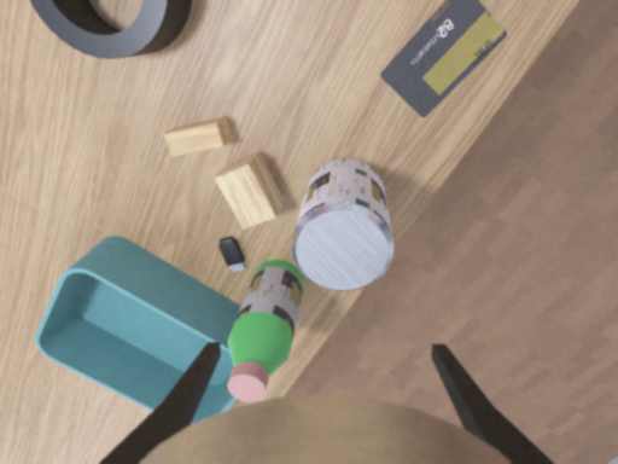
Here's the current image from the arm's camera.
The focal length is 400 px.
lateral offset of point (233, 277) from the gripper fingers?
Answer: Left: 3.9 inches.
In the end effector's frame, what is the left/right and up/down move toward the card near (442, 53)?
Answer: Right: 3.7 inches; up: 4.9 inches.
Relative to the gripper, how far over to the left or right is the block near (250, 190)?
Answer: Left: 2.5 inches.
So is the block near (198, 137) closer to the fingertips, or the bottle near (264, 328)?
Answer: The bottle.
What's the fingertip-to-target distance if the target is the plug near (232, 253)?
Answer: 12.2 inches.
